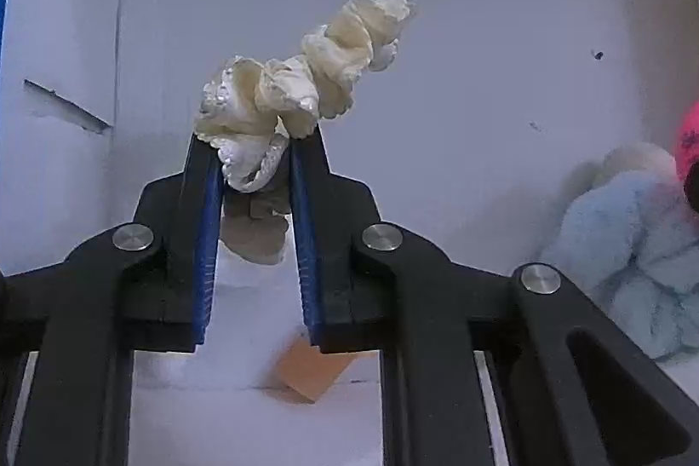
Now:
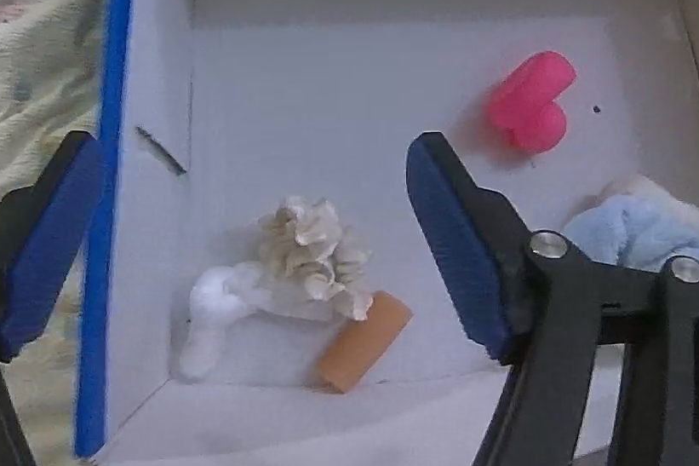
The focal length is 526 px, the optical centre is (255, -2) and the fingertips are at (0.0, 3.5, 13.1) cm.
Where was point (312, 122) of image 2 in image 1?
[266, 62]
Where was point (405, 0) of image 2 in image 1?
out of view
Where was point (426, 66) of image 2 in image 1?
out of view
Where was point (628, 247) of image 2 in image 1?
[643, 238]
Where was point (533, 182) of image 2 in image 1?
[524, 141]
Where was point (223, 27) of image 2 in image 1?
out of view
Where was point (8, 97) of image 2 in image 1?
out of view
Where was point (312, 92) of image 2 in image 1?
[267, 24]
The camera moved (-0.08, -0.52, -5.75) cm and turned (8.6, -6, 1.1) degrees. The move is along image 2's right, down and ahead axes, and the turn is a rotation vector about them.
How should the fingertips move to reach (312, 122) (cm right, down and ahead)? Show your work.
In image 1: (266, 62)
Lens distortion: too large to triangulate
Depth by eye: about 26.4 cm
Right of the camera: about 3.0 cm
Down from the camera: about 6.4 cm
Offset = (right, down, depth) - fingertips = (3.0, 6.4, 26.4) - (0.0, 3.5, 13.1) = (3.0, 2.9, 13.3) cm
Between the fingers? no
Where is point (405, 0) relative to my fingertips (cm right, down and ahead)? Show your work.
In image 1: out of view, so can't triangulate
Depth by eye: about 29.2 cm
Right of the camera: about 8.6 cm
Down from the camera: about 0.1 cm
Offset = (right, down, depth) - fingertips = (8.6, 0.1, 29.2) - (0.0, 3.5, 13.1) = (8.6, -3.4, 16.1) cm
Between the fingers? no
